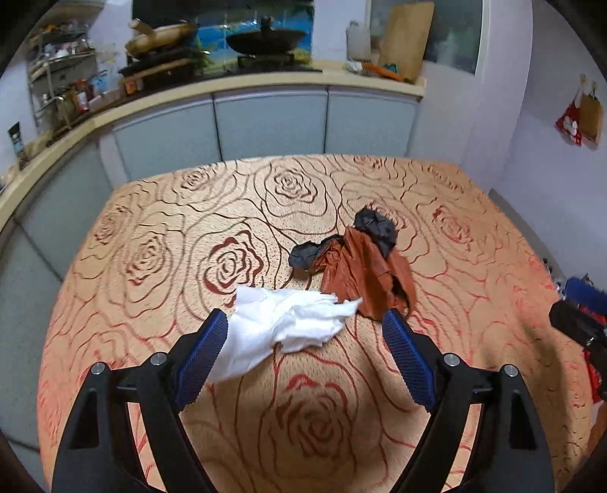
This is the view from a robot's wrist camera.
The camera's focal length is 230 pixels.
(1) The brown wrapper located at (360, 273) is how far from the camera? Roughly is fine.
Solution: 16 cm
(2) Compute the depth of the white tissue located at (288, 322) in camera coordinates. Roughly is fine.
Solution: 13 cm
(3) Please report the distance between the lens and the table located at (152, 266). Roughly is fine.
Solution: 20 cm
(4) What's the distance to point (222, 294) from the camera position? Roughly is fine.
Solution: 18 cm
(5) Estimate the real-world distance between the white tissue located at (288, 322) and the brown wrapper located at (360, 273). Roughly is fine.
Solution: 6 cm
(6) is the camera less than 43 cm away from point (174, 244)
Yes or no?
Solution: yes
